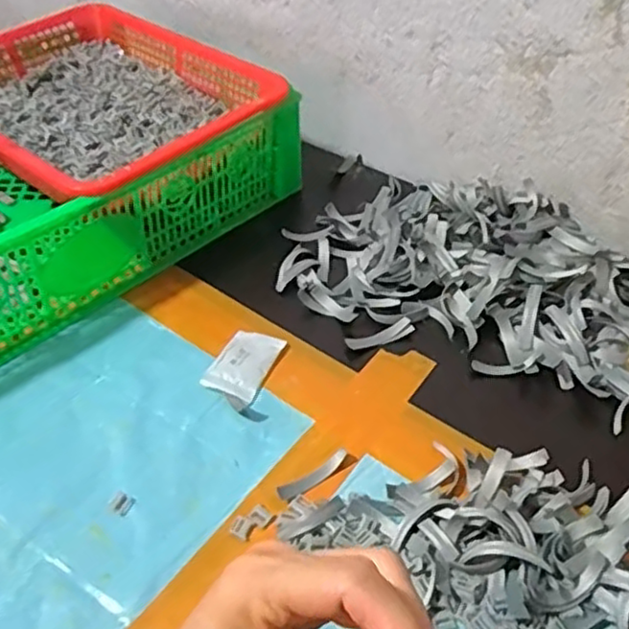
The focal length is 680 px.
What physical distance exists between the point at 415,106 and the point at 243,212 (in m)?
0.20

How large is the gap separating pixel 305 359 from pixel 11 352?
220 millimetres

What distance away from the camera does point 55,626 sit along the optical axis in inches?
14.10

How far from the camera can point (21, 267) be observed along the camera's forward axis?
0.49 meters

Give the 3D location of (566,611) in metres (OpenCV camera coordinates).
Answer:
(0.135, 0.160, 0.360)

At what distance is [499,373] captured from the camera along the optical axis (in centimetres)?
50.2

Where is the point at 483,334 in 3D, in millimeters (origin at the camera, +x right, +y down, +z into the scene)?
(132, 15, 526)

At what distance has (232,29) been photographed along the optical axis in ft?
2.43

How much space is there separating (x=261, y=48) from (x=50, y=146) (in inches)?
9.83

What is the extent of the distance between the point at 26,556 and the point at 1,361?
170 millimetres

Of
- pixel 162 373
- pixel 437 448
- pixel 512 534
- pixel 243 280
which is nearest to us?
pixel 512 534

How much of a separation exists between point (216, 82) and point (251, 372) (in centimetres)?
31.8

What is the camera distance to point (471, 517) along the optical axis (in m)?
0.39

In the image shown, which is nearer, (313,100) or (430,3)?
(430,3)

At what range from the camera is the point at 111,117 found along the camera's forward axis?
2.155 feet

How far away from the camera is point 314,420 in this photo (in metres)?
0.47

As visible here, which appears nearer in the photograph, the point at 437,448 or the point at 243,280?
the point at 437,448

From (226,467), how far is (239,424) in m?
0.03

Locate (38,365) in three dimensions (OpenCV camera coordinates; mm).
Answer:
(-201, 37, 497)

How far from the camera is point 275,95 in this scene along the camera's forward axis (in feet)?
1.90

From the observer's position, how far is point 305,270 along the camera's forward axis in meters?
0.57

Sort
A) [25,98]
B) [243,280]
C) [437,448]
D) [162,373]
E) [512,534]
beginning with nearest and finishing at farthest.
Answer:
[512,534] < [437,448] < [162,373] < [243,280] < [25,98]

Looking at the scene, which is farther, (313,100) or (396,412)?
(313,100)
